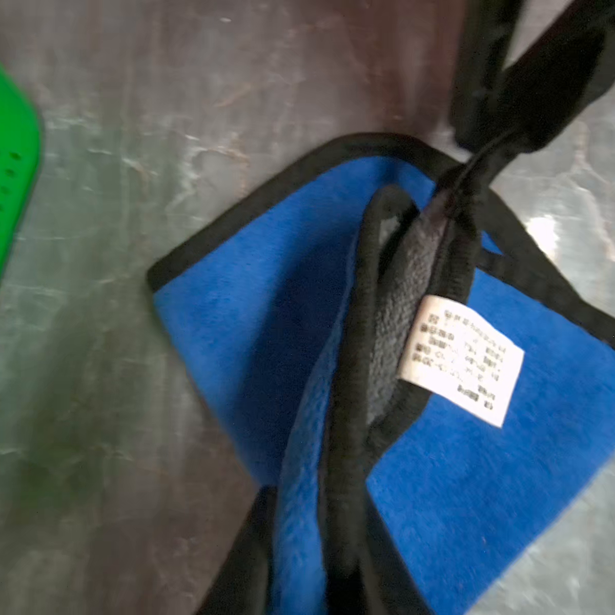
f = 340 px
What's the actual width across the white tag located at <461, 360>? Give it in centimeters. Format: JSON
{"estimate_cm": 2.7}
